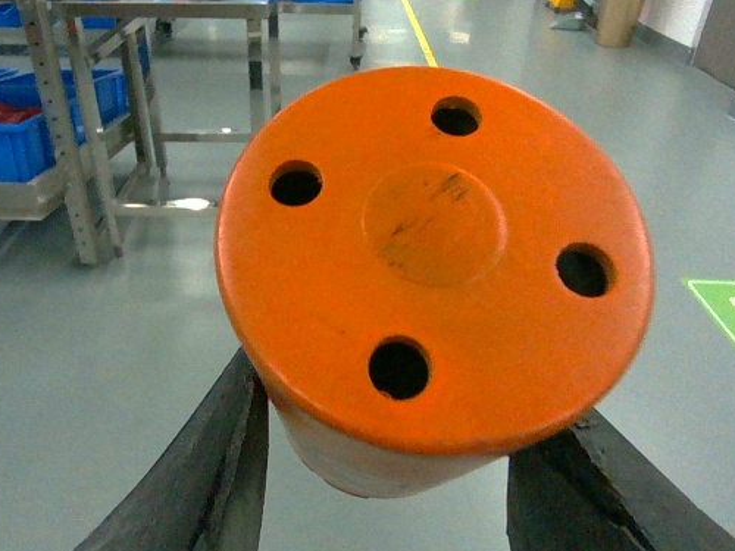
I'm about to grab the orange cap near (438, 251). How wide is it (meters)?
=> around 0.047 metres
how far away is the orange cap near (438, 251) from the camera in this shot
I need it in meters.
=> around 0.062 metres
